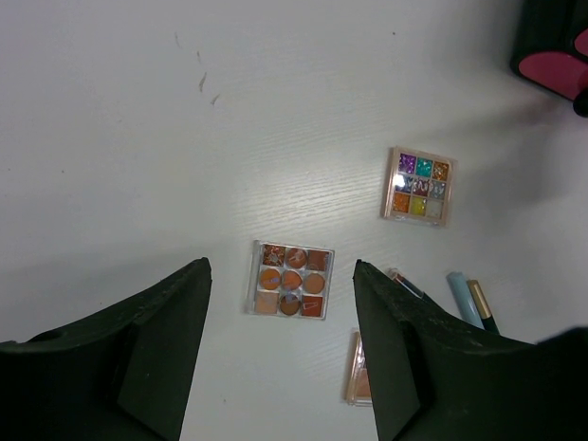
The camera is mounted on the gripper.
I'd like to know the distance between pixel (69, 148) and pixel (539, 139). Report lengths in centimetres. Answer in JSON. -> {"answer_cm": 46.3}
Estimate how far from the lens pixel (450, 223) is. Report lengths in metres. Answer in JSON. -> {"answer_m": 0.378}
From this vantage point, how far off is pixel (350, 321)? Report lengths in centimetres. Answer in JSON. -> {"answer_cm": 35.1}
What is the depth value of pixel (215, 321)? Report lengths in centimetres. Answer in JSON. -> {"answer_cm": 31.9}
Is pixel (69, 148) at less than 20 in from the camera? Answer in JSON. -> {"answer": true}
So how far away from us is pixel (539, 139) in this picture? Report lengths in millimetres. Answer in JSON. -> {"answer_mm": 406}
